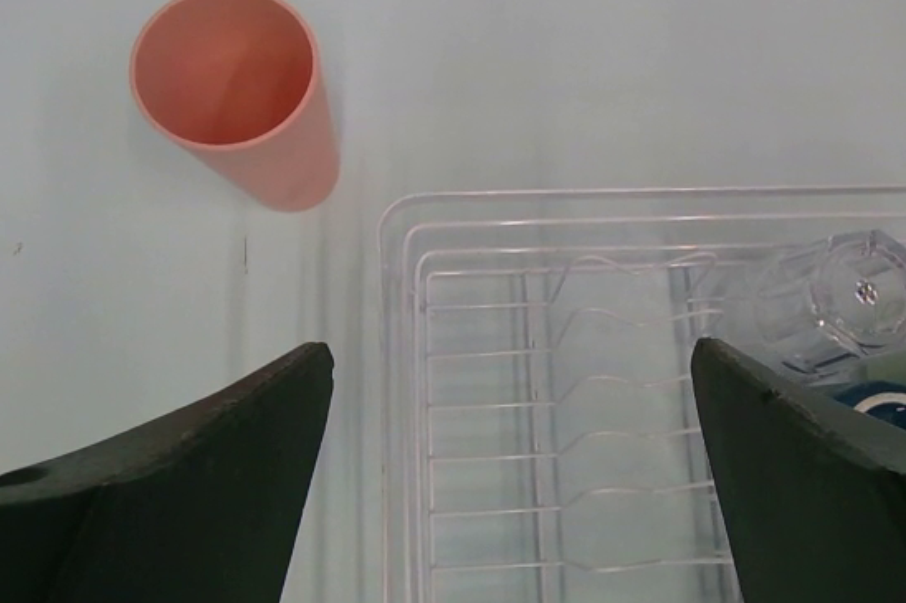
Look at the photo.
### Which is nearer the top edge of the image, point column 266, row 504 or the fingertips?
the fingertips

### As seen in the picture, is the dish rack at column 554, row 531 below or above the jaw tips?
below

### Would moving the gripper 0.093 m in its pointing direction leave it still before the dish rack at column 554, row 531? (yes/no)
no

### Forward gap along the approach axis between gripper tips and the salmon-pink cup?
0.233 m

